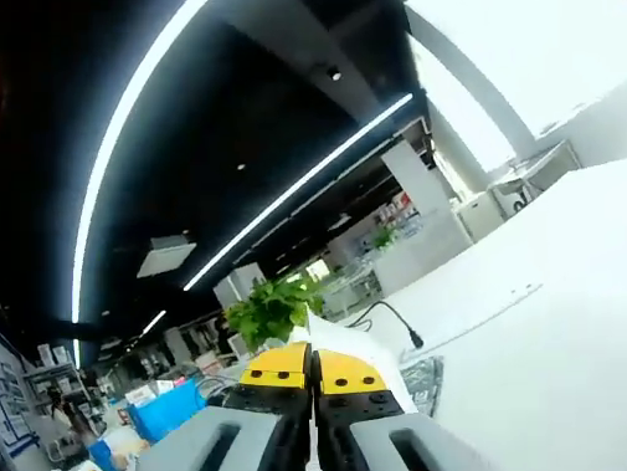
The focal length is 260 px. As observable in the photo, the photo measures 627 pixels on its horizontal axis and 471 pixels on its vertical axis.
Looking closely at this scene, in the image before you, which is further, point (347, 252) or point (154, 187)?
point (347, 252)

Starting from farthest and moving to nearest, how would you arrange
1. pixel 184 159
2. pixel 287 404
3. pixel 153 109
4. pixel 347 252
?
pixel 347 252, pixel 184 159, pixel 153 109, pixel 287 404

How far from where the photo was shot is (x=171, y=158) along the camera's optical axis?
2.45m

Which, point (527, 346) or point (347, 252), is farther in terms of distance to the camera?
point (347, 252)

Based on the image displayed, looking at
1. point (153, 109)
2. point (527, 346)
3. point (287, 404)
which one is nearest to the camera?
point (287, 404)

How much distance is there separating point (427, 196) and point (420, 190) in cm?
20.2

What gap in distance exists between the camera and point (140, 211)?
281.8cm

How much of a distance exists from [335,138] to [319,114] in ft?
2.23

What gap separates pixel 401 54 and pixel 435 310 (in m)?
3.31

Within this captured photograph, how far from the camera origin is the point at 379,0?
1.76 metres

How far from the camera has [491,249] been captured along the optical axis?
0.66m

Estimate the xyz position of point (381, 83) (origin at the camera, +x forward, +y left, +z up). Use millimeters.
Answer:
(3011, -901, 2017)

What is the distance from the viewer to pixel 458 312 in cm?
46.3

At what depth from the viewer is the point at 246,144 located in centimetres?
290.8

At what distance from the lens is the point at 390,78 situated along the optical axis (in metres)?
2.99

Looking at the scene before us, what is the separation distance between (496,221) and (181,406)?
114.00 inches

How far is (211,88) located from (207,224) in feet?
7.70

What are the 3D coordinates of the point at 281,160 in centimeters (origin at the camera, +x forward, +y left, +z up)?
(351.2, 45.0, 102.2)

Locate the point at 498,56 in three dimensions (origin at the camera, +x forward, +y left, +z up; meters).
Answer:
(1.149, -1.265, 1.212)

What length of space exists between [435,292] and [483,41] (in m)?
1.80

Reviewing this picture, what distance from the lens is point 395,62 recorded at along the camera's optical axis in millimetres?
2723

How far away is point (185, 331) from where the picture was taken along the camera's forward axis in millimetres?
4804
